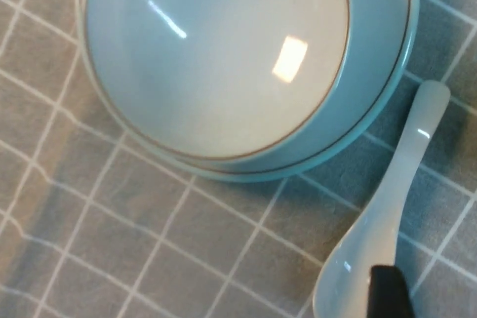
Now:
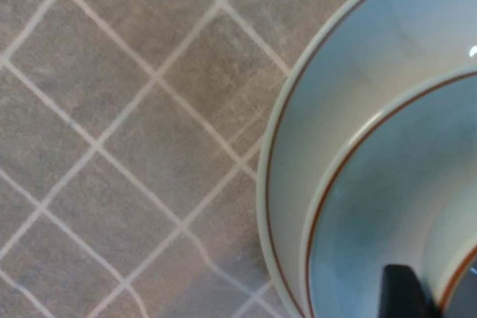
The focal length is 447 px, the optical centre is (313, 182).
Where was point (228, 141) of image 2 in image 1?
[69, 35]
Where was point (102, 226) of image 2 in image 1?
[9, 123]
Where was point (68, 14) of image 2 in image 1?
out of view
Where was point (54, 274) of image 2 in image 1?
out of view
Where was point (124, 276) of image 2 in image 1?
[31, 156]
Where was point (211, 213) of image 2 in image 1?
[72, 90]
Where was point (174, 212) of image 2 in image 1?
[49, 97]
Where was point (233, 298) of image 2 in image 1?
[105, 149]
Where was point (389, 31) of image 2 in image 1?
out of view
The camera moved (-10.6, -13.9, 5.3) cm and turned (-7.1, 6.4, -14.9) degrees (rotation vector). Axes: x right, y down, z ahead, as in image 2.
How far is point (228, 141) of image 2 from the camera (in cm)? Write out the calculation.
Match in image 1: (69, 35)
Lens distortion: small
Corrected for the turn = (69, 35) rotated by (7.1, -6.4, 14.9) degrees = (44, -116)
Shift in y = -116 - 141 = -257 px
Pixels from centre = -116 - 182 = -298 px
Depth = (focal length × move down - pixels from centre × move ahead) / shift = (447 × (-13.9) - (-298) × 5.3) / (-257) = (-6213.3 - (-1579.4)) / (-257) = -4633.9 / (-257) = 18.0 cm
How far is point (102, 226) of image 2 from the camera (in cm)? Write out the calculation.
Match in image 1: (9, 123)
Lens distortion: small
Corrected for the turn = (9, 123) rotated by (7.1, -6.4, 14.9) degrees = (-46, -36)
Shift in y = -36 - 226 = -262 px
Pixels from centre = -36 - 182 = -218 px
Depth = (focal length × move down - pixels from centre × move ahead) / shift = (447 × (-13.9) - (-218) × 5.3) / (-262) = (-6213.3 - (-1155.4)) / (-262) = -5057.9 / (-262) = 19.3 cm
